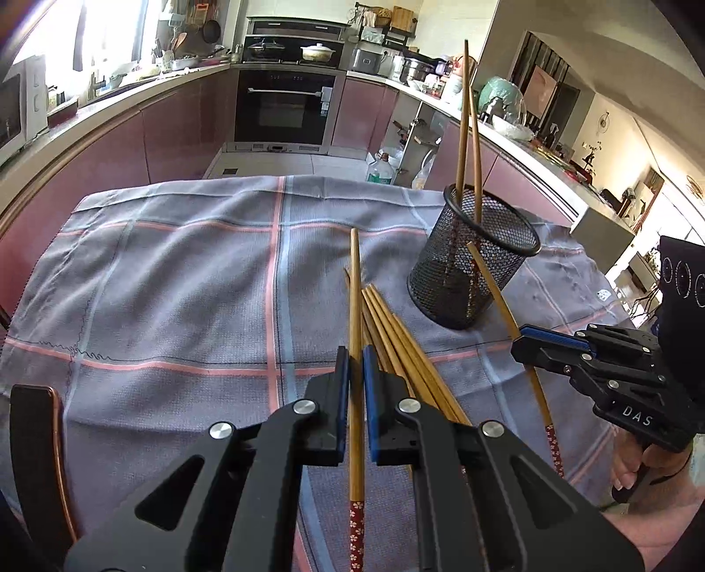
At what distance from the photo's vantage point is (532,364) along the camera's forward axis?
0.131m

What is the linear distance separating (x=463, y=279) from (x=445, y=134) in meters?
1.234

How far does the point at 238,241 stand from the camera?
230 mm

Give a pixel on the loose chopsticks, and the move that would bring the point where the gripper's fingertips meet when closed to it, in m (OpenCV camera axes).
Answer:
(397, 335), offset (0.033, 0.003, 0.070)

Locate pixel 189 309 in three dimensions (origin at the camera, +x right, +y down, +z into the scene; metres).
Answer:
(-0.120, 0.018, 0.171)

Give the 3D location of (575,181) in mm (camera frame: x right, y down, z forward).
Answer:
(904, -424, 768)

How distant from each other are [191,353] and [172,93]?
1.145 meters

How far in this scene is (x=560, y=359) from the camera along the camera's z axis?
4.55 inches

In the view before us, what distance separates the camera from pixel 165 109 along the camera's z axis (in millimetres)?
677

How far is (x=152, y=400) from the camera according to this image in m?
0.121

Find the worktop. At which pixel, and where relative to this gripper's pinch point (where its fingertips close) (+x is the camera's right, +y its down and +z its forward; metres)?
(176,273), offset (-0.145, -0.044, 0.058)

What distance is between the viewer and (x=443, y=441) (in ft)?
0.202

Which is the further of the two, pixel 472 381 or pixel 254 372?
pixel 472 381

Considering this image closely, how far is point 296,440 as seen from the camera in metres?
0.067

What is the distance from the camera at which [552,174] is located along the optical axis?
58.6 centimetres

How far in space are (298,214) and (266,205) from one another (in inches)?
1.44

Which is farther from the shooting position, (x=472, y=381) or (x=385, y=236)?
(x=385, y=236)

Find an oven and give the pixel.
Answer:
[284,112]

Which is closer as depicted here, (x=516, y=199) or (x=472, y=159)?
(x=516, y=199)

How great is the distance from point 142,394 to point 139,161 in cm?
87.5
